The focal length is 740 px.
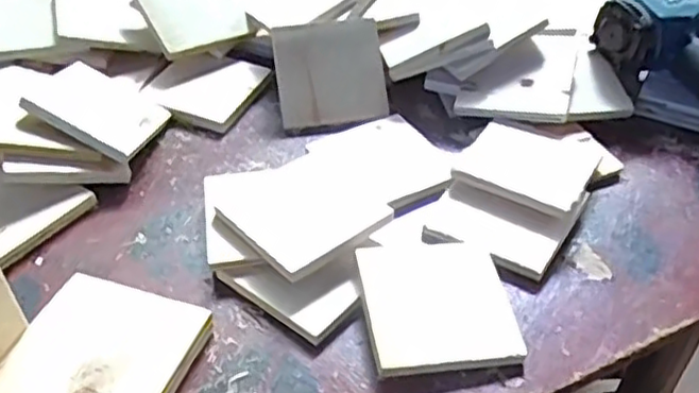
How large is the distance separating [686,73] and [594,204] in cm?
15.4

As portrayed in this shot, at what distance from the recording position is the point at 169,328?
0.443 m

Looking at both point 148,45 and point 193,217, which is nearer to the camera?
point 193,217

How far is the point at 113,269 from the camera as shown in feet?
1.651

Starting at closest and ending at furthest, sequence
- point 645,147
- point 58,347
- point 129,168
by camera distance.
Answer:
point 58,347, point 129,168, point 645,147

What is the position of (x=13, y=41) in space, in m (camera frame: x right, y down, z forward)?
(-0.288, -0.132, 0.628)

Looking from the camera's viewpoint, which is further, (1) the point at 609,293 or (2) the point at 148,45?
(2) the point at 148,45

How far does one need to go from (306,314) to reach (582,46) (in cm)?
35.8

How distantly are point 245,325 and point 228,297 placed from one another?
0.027m

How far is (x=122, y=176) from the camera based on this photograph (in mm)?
554

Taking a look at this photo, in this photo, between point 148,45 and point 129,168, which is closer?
point 129,168

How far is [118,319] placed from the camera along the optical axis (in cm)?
44.8

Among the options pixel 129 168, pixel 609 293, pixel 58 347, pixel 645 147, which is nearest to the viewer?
pixel 58 347

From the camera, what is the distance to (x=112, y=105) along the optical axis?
593 millimetres

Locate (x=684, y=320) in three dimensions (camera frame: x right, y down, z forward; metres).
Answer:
(0.215, 0.080, 0.477)

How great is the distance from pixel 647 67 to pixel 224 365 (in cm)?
43.2

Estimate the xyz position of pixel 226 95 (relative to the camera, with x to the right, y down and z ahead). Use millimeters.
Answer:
(-104, -86, 625)

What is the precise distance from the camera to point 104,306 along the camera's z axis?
456 millimetres

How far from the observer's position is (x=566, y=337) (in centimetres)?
46.6

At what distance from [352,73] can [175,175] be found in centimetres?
16.9

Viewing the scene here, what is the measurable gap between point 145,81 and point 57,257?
199mm

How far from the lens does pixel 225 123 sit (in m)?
0.609

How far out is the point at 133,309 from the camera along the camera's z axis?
453 mm
